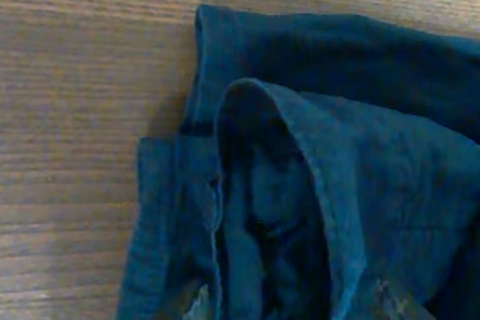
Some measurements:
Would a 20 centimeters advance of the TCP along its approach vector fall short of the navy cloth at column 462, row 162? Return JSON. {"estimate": false}
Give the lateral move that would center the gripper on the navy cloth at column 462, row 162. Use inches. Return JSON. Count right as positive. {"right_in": 2.8}
